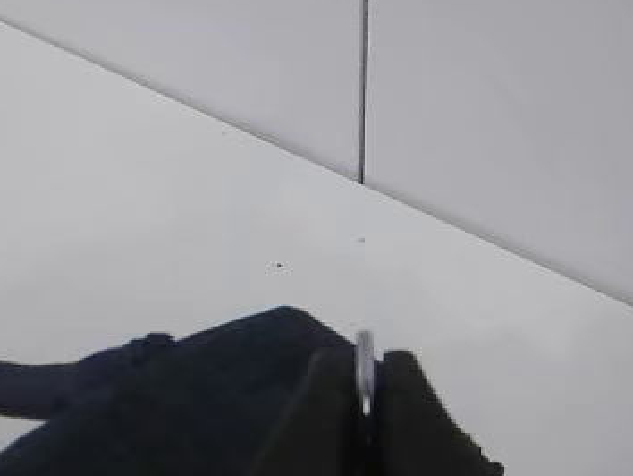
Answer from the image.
**point (533, 217) or point (413, 466) nearer to camera**
Between point (533, 217) and point (413, 466), the one closer to the camera is point (413, 466).

**point (489, 124) or point (294, 138) nearer to camera**
Between point (489, 124) and point (294, 138), the one closer to the camera is point (489, 124).

**point (301, 25) or point (480, 428) nearer to camera**
Between point (301, 25) and point (480, 428), the one closer to the camera is point (480, 428).

**Measure point (480, 428) to point (533, 217), straight line. (in inches)**
The actual distance between point (480, 428) and point (533, 217) is close to 5.2 inches.

